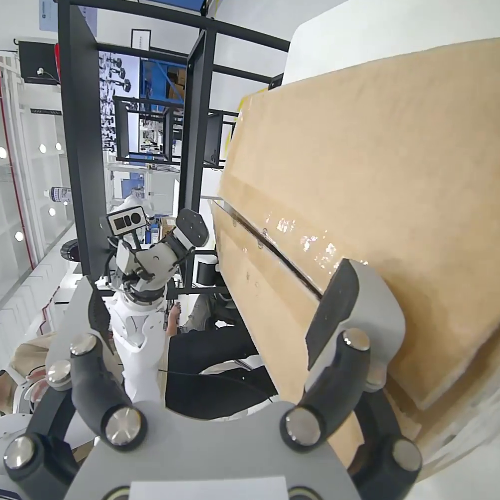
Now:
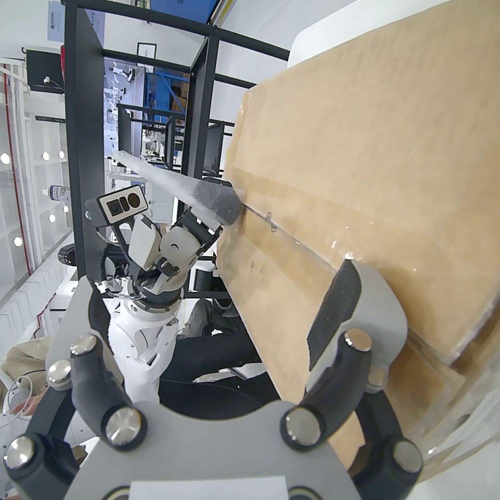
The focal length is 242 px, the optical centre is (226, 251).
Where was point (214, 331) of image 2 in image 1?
[218, 323]
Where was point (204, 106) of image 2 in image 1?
[203, 98]
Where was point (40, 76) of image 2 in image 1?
[33, 67]
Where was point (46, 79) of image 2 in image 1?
[39, 71]
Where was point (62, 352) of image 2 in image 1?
on the gripper
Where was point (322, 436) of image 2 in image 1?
on the gripper
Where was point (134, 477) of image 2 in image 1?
on the gripper
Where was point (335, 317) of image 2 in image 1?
on the gripper
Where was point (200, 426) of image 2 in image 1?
on the gripper
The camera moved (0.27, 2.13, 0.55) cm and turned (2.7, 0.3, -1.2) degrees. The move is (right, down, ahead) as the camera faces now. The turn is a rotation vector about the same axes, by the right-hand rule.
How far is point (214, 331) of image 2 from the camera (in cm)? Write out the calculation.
Match in image 1: (218, 323)
Lens distortion: small
Without the rotation = (218, 323) rotated by (-2.7, -0.3, 1.2) degrees = (215, 335)
Disparity in y = 335 - 331 = 4 px, too small to triangulate
Estimated depth ~ 133.5 cm
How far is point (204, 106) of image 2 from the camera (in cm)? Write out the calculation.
Match in image 1: (203, 98)
Lens distortion: too large to triangulate
Estimated depth ~ 64.8 cm
